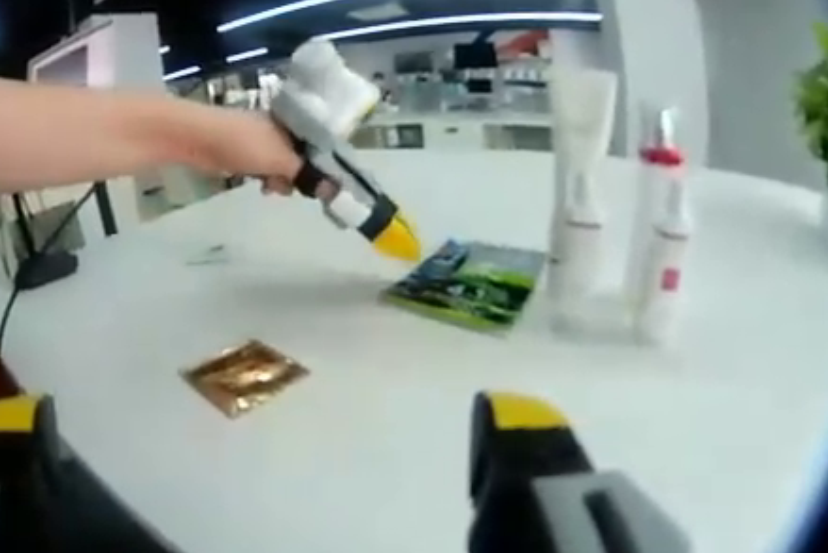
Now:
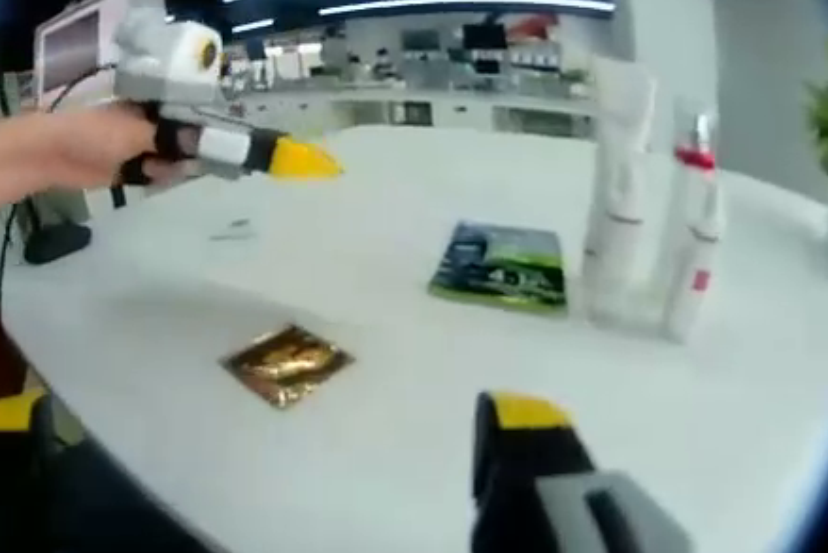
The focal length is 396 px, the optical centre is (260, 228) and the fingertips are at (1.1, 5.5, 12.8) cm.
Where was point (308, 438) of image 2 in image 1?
[256, 444]
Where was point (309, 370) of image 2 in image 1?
[265, 382]
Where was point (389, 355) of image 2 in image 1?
[343, 368]
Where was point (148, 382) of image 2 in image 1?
[118, 392]
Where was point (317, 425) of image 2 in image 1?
[270, 435]
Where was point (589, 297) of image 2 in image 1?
[552, 306]
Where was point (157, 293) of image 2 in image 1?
[135, 313]
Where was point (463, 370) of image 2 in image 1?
[410, 382]
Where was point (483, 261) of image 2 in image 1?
[450, 276]
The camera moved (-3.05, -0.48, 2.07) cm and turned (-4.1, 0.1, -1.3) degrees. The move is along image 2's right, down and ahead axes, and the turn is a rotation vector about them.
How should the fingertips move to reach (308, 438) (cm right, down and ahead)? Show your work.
Match in image 1: (256, 444)
Lens distortion: too large to triangulate
Depth by eye ≈ 18.1 cm
Right of the camera ≈ 2.4 cm
Down from the camera ≈ 10.7 cm
Offset = (right, down, depth) - fingertips = (2.4, 10.7, 18.1) - (1.1, 5.5, 12.8) = (1.3, 5.2, 5.3) cm
Between the fingers? no
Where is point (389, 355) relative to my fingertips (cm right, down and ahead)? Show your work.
Match in image 1: (343, 368)
Lens distortion: too large to triangulate
Depth by eye ≈ 23.2 cm
Right of the camera ≈ 8.1 cm
Down from the camera ≈ 8.0 cm
Offset = (right, down, depth) - fingertips = (8.1, 8.0, 23.2) - (1.1, 5.5, 12.8) = (7.0, 2.5, 10.4) cm
Between the fingers? no
